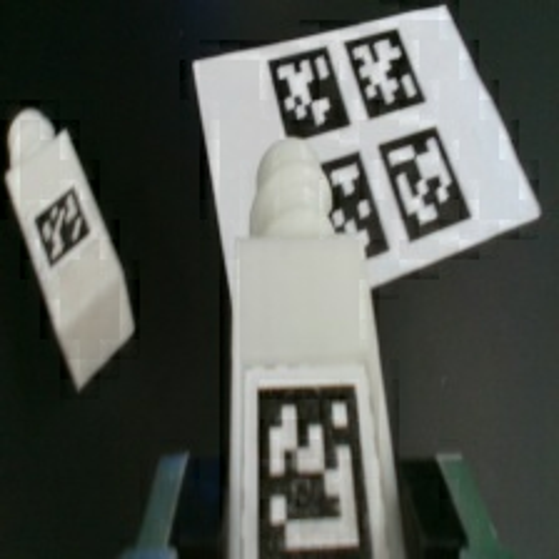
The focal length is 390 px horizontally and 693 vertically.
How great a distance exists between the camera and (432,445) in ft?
0.670

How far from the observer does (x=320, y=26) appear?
0.998 ft

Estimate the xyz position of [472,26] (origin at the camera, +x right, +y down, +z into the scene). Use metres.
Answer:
(0.157, -0.116, 0.327)

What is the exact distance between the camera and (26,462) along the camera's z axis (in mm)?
180

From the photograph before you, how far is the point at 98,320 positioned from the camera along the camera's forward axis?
0.185 m

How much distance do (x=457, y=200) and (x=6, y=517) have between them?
268mm

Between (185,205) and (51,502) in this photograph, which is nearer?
(51,502)

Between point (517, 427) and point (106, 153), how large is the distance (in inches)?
9.92

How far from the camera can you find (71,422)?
7.38 inches

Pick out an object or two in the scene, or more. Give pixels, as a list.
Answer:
- white tagged leg [305,350]

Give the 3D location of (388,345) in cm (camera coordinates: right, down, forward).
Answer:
(5.8, 2.2, 21.9)

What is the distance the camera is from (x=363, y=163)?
26.2cm

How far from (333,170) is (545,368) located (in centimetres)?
14.0

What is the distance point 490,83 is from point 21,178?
1.029 ft

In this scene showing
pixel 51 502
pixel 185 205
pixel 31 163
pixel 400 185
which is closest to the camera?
pixel 51 502

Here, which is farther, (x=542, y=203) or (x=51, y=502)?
(x=542, y=203)

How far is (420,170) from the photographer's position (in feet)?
0.872

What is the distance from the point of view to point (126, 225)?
22.6 cm
